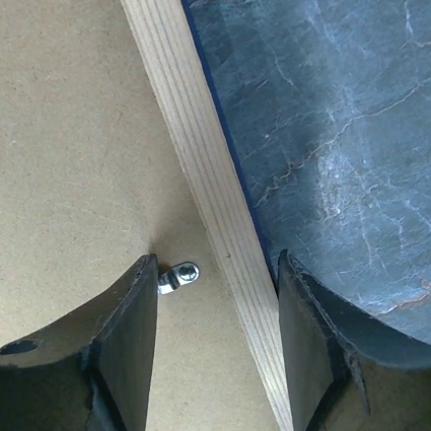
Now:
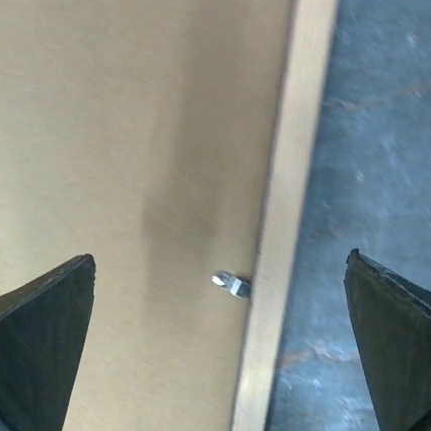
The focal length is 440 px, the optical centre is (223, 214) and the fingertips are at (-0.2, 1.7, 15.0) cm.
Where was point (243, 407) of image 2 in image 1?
[277, 405]
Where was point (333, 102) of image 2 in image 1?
out of view
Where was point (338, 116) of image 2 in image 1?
[222, 12]
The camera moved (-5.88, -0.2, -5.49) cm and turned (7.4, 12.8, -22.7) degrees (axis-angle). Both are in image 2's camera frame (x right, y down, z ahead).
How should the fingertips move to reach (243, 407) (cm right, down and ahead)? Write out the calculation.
Match in image 1: (277, 405)
Lens distortion: small
Corrected for the turn = (277, 405) rotated by (-7.4, -12.8, 22.7) degrees = (84, 466)
Parallax in x = 84 - 243 = -159 px
Pixels from centre = 84 - 223 = -139 px
Depth = (focal length * move right - pixels from centre * move ahead) / parallax = (440 * (-5.88) - (-139) * (-5.49)) / (-159) = (-2587.2 - 763.11) / (-159) = -3350.31 / (-159) = 21.1 cm
Right of the camera = (x - centre x) * depth / focal length = (243 - 223) * 21.1 / 440 = 1.0 cm
Down from the camera = (y - centre y) * depth / focal length = (407 - 214) * 21.1 / 440 = 9.3 cm
Offset = (right, down, depth) - fingertips = (1.0, 9.3, 21.1) - (-0.2, 1.7, 15.0) = (1.2, 7.6, 6.1) cm
Is that point where the fingertips would close? no
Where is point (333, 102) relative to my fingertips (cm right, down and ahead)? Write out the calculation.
Match in image 1: out of view, so can't triangulate
Estimated depth: about 18.8 cm
Right of the camera = (x - centre x) * depth / focal length = (333 - 223) * 18.8 / 440 = 4.7 cm
Down from the camera = (y - centre y) * depth / focal length = (102 - 214) * 18.8 / 440 = -4.8 cm
Offset = (right, down, depth) - fingertips = (4.7, -4.8, 18.8) - (-0.2, 1.7, 15.0) = (4.9, -6.5, 3.8) cm
Is that point where the fingertips would close? no
